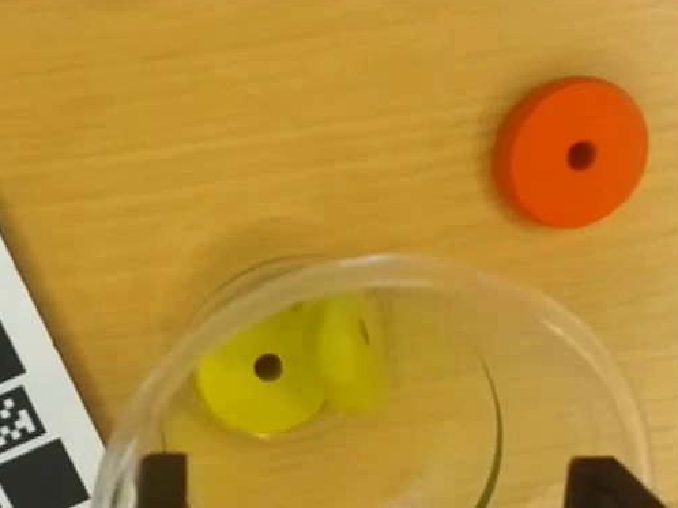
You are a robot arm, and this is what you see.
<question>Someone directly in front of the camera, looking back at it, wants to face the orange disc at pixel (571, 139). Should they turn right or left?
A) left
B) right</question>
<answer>A) left</answer>
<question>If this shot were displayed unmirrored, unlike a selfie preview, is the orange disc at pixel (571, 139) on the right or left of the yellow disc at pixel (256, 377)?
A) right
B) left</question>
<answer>A) right</answer>
